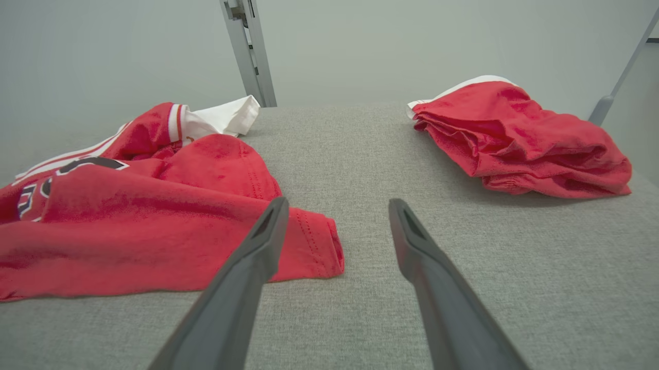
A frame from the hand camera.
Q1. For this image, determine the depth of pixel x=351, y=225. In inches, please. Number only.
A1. 7.9

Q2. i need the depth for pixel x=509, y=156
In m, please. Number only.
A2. 0.189

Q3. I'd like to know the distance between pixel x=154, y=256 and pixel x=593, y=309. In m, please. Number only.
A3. 0.278

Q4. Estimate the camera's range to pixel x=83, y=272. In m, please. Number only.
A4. 0.165

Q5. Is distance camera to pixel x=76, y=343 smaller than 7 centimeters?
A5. No.

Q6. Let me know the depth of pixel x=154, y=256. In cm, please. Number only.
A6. 16.4

